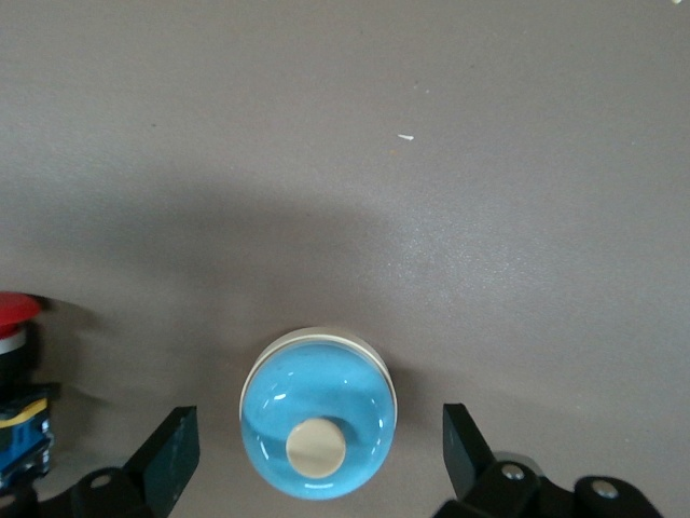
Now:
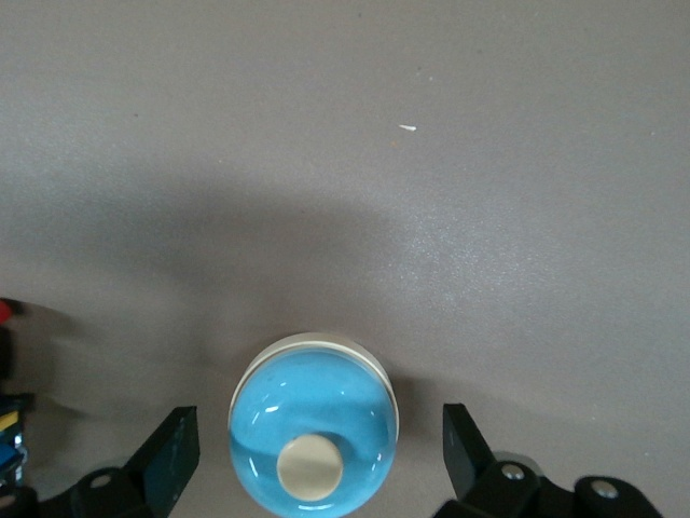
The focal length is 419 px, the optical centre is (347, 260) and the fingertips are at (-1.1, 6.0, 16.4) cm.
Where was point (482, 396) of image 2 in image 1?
[474, 386]
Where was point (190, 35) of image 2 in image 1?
[203, 50]
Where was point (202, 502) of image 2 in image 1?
[215, 484]
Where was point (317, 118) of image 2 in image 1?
[322, 128]
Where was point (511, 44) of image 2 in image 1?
[502, 60]
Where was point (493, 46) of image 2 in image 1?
[485, 62]
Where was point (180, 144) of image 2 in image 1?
[195, 152]
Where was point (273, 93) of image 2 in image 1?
[281, 104]
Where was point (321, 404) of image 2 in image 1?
[325, 392]
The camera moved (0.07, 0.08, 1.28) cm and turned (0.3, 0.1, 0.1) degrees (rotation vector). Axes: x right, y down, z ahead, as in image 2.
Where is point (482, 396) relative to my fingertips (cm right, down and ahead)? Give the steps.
Match in image 1: (474, 386)
Lens distortion: small
Corrected for the turn = (474, 386) rotated by (-0.3, -0.1, -0.1) degrees = (474, 388)
Parallax in x = 474 - 482 = -8 px, too small to triangulate
Depth by eye ~ 16.8 cm
Right of the camera = (x - centre x) * depth / focal length = (482 - 347) * 16.8 / 419 = 5.4 cm
Down from the camera = (y - centre y) * depth / focal length = (396 - 260) * 16.8 / 419 = 5.5 cm
From the fingertips = (right, down, depth) - fingertips = (5.4, 5.5, 16.8) - (-1.1, 6.0, 16.4) = (6.5, -0.5, 0.4) cm
If I closed now, would that point be between the fingertips? no
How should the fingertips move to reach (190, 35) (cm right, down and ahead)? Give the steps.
Match in image 1: (203, 50)
Lens distortion: small
Corrected for the turn = (203, 50) rotated by (-0.3, -0.1, -0.1) degrees = (202, 53)
Parallax in y = 53 - 35 = 18 px
Pixels from centre = 53 - 260 = -207 px
Depth = (focal length * move down - pixels from centre * move ahead) / parallax = (419 * 0.08 - (-207) * 1.28) / 18 = (33.52 - (-264.96)) / 18 = 298.48 / 18 = 16.6 cm
Right of the camera ~ -6.3 cm
Down from the camera ~ -9.1 cm
From the fingertips = (right, down, depth) - fingertips = (-6.3, -9.1, 16.6) - (-1.1, 6.0, 16.4) = (-5.2, -15.1, 0.2) cm
If I closed now, would that point be between the fingertips? no
